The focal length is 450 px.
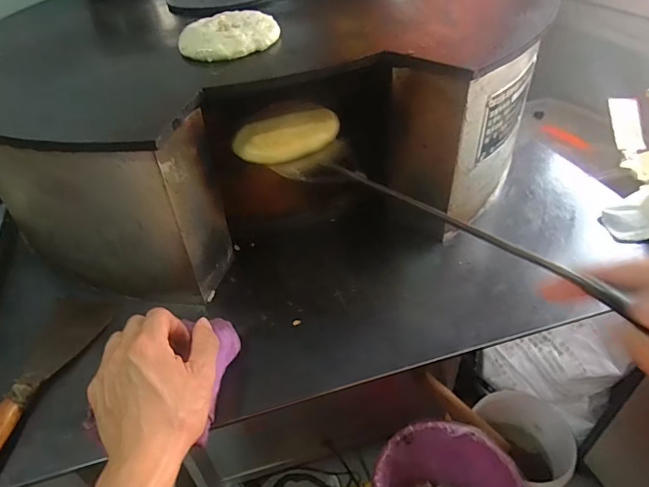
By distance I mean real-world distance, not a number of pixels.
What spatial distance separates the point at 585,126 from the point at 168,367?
113.7 cm

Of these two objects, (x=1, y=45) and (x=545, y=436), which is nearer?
(x=1, y=45)

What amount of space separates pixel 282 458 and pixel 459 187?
0.729 meters

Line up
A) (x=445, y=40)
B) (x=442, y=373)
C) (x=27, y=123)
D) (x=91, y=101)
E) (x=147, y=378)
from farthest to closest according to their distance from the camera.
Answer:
(x=442, y=373)
(x=445, y=40)
(x=91, y=101)
(x=27, y=123)
(x=147, y=378)

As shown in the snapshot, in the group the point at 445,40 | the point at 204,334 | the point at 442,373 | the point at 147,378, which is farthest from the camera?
the point at 442,373

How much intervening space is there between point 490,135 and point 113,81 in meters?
0.558

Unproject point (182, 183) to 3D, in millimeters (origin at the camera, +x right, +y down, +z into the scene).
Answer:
(-128, -55, 397)

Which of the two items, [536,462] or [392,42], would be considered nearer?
[392,42]

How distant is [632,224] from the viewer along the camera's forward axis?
526 mm

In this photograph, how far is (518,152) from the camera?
647 mm

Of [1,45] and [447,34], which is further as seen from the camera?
[447,34]

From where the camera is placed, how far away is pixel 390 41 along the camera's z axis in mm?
855

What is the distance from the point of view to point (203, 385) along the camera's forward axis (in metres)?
0.355

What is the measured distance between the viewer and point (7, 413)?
36.9 centimetres

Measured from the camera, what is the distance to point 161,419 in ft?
1.066

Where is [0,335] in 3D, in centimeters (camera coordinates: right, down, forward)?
(-34.8, 9.9, 45.4)

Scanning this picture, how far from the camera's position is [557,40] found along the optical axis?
126.9 cm

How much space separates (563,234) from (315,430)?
2.080 feet

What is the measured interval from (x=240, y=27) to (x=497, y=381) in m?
0.966

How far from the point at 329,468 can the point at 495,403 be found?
0.419 metres

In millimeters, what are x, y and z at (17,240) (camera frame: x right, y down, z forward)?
(-392, -4, 542)

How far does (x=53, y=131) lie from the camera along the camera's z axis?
61.3 centimetres

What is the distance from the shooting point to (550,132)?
1.128 meters
